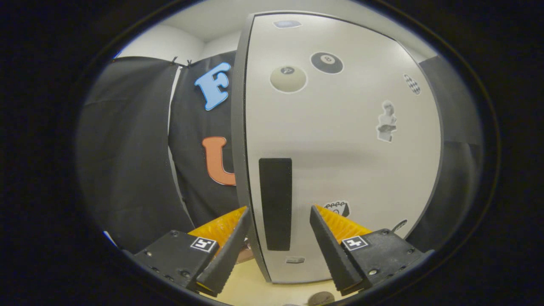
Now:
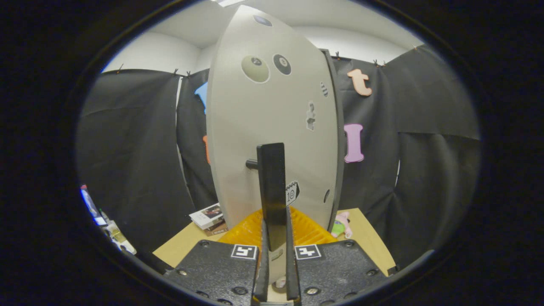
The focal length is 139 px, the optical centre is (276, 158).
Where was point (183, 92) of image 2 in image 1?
[180, 84]
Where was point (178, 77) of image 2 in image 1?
[176, 67]
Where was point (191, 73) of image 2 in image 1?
[193, 62]
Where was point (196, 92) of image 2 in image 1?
[196, 82]
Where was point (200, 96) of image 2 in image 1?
[201, 88]
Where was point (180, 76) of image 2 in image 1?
[179, 66]
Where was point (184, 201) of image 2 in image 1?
[180, 218]
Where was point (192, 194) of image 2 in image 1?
[189, 210]
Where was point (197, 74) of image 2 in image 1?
[200, 63]
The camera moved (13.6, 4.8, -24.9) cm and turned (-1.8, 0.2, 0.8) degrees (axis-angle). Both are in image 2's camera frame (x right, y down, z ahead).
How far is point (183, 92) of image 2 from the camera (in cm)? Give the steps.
In image 1: (180, 84)
Lens distortion: too large to triangulate
Estimated depth: about 94.0 cm
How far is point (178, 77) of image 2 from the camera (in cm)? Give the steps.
In image 1: (176, 67)
Lens distortion: too large to triangulate
Estimated depth: about 87.5 cm
